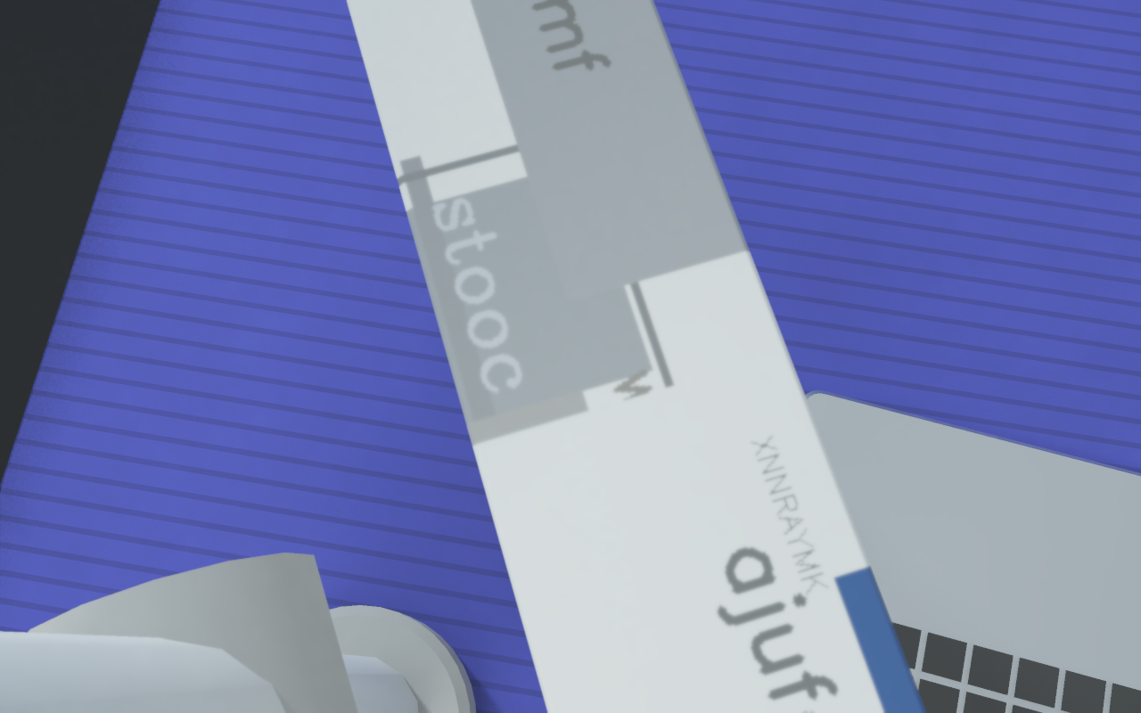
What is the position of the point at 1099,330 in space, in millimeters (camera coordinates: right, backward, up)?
(245, -481, 12)

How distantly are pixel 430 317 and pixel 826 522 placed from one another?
1.117ft

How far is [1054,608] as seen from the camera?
43.2cm

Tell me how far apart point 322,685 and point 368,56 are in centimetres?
13.7

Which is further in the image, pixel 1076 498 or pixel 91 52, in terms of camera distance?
pixel 91 52

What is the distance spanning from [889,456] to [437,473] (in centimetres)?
19.8

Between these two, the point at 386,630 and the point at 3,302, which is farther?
the point at 3,302

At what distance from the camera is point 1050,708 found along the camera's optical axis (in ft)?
1.381

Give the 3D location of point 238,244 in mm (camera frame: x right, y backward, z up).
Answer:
(-157, -492, 53)

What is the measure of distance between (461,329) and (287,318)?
1.089 feet

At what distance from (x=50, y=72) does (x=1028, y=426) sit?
0.619 metres

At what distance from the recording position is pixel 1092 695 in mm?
421

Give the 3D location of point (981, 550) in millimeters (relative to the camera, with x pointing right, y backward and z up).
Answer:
(174, -439, -82)

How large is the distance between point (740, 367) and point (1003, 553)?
32.3 centimetres

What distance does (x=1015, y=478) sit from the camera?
1.471 feet

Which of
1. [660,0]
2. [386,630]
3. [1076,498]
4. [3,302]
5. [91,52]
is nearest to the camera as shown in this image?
[386,630]

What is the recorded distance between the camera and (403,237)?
493 millimetres

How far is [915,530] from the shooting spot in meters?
0.442

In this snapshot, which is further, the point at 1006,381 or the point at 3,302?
the point at 3,302

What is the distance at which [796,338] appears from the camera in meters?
0.479

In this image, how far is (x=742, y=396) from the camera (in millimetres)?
166

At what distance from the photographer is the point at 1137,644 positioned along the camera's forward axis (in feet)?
1.405

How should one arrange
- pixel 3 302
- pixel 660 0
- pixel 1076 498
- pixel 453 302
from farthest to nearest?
pixel 3 302
pixel 660 0
pixel 1076 498
pixel 453 302
